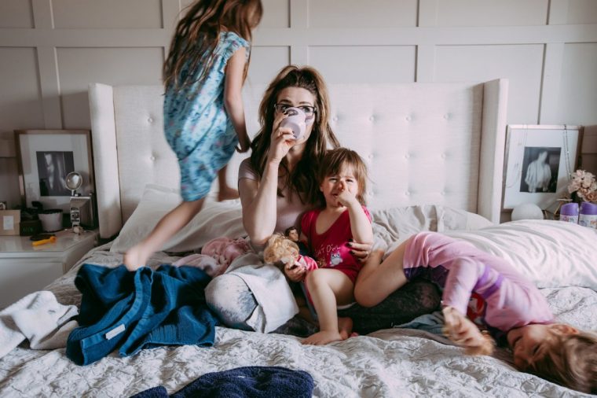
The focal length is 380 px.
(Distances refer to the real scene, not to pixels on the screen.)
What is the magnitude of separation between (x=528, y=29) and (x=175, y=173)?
6.60 feet

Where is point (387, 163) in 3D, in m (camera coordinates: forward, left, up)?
(1.98, -0.46, 0.18)

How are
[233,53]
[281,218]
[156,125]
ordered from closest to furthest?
1. [233,53]
2. [281,218]
3. [156,125]

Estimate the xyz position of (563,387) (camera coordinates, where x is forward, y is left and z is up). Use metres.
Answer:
(0.74, -0.52, -0.37)

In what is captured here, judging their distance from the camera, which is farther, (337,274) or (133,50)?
(133,50)

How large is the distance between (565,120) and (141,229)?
230 centimetres

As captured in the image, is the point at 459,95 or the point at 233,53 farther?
the point at 459,95

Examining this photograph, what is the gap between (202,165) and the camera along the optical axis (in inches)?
42.6

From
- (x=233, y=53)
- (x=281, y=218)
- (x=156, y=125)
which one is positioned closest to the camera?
(x=233, y=53)

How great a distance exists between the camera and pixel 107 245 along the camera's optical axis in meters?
1.76

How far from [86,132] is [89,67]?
0.35 meters

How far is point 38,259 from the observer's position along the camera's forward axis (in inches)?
67.8

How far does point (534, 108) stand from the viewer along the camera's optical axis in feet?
6.96

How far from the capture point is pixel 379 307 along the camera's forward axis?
1.10 metres

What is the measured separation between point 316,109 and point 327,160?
6.4 inches

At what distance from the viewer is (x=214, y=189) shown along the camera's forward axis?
121 centimetres

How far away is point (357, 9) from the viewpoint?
2010 millimetres

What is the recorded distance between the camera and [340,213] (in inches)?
48.9

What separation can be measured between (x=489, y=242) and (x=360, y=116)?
92 cm

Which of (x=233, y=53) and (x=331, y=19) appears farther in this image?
(x=331, y=19)

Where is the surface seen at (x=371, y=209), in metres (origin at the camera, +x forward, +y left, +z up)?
(1.98, -0.38, -0.06)

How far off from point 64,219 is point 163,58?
1.04 metres

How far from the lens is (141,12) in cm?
197
